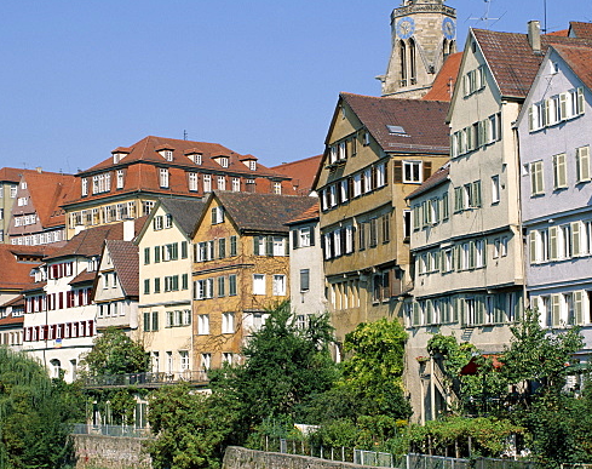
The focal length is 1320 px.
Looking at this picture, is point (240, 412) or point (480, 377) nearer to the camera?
point (480, 377)

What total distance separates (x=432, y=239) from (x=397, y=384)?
5674mm

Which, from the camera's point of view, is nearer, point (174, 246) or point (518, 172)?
point (518, 172)

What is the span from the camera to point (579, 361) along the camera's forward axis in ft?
133

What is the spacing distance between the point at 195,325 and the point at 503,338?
2865 cm

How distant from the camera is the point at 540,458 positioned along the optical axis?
31868 mm

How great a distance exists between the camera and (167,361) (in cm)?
7247

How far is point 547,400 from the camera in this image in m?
35.3

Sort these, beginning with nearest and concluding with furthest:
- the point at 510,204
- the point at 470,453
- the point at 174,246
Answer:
the point at 470,453 < the point at 510,204 < the point at 174,246

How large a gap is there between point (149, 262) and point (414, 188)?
26.1 meters

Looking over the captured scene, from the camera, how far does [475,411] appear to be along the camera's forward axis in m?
39.1

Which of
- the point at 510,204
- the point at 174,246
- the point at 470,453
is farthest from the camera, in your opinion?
the point at 174,246

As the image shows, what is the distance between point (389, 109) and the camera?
2271 inches

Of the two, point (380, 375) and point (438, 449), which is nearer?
point (438, 449)

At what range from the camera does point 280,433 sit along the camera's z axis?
148ft

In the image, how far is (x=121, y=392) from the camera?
65932mm

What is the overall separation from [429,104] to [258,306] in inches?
559

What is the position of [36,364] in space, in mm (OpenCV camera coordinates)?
(-12271, 6135, 62603)

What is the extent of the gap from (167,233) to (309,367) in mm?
26557

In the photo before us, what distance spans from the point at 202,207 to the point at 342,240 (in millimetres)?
16303

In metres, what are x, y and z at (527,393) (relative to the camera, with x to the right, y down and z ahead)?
(6.63, 4.54, 37.74)

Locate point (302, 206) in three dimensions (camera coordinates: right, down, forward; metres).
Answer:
(0.33, -1.53, 72.24)

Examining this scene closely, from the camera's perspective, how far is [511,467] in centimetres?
3078
